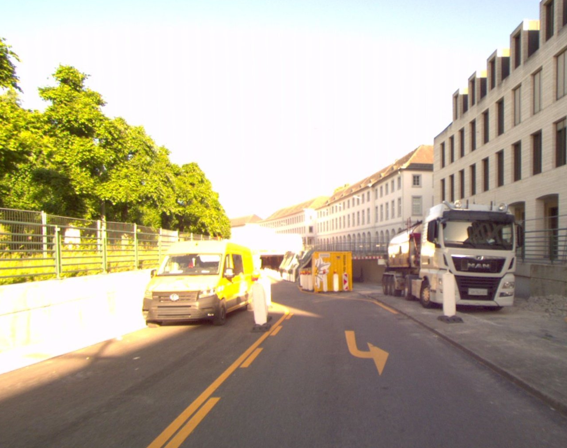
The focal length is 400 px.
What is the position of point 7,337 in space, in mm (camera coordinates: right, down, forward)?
(-4904, 2129, 8188)

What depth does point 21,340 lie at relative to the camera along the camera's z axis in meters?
8.48

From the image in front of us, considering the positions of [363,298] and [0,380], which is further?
[363,298]

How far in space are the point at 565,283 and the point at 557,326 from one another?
297 centimetres

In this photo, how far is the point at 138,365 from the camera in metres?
7.60

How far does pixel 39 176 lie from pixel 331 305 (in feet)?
58.8

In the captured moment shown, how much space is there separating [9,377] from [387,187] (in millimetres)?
59009

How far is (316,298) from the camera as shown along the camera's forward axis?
21840 millimetres

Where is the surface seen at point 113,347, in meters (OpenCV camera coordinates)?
(-3.64, 2.78, 9.50)

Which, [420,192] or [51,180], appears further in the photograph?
[420,192]

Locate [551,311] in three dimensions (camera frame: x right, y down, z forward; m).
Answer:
(8.28, 2.65, 10.89)

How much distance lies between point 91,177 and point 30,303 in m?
16.7

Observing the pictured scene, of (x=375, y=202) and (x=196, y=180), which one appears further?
(x=375, y=202)

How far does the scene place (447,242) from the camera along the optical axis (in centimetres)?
1129

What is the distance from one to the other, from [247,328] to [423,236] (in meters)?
6.79

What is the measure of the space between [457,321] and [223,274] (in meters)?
6.71

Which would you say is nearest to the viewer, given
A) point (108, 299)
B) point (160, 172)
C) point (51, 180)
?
point (108, 299)

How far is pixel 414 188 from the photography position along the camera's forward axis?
53346mm

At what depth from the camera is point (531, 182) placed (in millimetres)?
23174

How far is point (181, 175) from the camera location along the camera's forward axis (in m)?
39.1

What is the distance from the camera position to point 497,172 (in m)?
28.0

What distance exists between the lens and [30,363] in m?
7.81

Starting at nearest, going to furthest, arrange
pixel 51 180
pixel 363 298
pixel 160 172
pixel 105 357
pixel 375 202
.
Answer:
pixel 105 357 < pixel 363 298 < pixel 51 180 < pixel 160 172 < pixel 375 202
